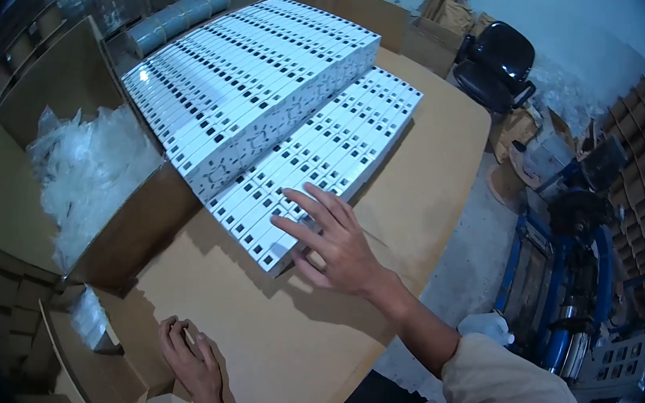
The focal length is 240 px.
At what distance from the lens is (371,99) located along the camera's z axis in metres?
0.49

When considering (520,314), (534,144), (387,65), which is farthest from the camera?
(534,144)

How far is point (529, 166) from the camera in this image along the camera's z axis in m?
1.13

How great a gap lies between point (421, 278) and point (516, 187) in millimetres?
1599

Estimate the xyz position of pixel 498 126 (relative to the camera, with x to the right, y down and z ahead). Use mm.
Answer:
(1345, -568, 1441)

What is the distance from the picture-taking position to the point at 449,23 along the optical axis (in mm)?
1769

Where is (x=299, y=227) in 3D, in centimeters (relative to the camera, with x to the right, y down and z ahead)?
(-2.7, 3.0, 28.6)

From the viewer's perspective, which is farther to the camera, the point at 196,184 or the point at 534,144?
the point at 534,144

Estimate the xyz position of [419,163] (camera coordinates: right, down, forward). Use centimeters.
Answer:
(23.2, -8.9, 54.5)

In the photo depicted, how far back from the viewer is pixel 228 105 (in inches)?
13.08

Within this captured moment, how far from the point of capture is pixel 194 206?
0.42 meters

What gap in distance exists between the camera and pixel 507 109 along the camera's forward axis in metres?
1.35

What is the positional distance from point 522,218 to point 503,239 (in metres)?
0.29

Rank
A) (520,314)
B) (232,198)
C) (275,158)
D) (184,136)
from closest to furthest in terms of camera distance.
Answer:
(184,136)
(232,198)
(275,158)
(520,314)

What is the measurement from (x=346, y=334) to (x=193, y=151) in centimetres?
37.0

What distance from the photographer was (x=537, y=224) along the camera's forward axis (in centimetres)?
126.4

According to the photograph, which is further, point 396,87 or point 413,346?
point 396,87

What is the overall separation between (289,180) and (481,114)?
660mm

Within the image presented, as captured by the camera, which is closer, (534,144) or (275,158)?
(275,158)

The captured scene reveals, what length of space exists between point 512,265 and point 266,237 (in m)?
1.54

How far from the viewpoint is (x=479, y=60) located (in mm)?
1383

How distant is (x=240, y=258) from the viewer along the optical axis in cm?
40.5

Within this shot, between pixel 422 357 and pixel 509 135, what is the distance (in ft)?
5.91
